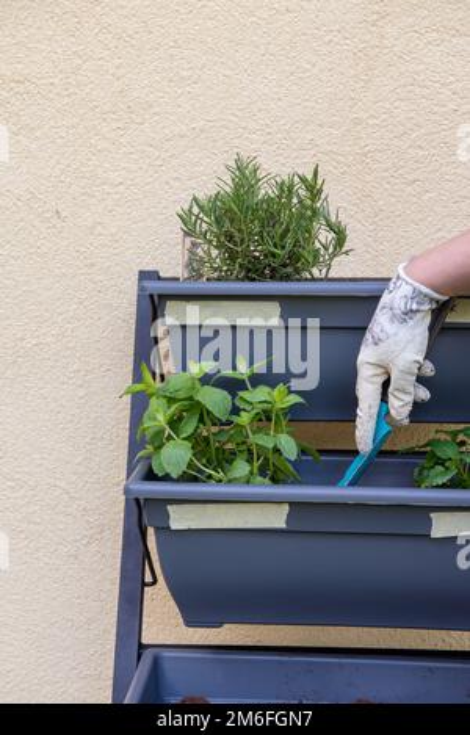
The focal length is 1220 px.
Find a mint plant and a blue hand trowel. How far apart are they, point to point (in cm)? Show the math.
Mint plant: pixel (218, 428), depth: about 125.3 cm
Blue hand trowel: pixel (384, 411), depth: about 122.8 cm
Gap in the image plane: about 16.9 cm
Depth gap = 125.3 - 122.8 = 2.5 cm
Straight-line distance = sqrt(gap in the image plane^2 + depth gap^2) = sqrt(16.9^2 + 2.5^2) = 17.1 cm
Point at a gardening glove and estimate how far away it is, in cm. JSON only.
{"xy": [394, 354], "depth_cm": 118.4}
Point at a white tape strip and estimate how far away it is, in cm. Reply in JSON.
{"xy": [227, 516], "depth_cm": 116.4}
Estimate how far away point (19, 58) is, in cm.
144.3
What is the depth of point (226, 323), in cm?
122.1
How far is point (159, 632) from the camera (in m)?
1.490
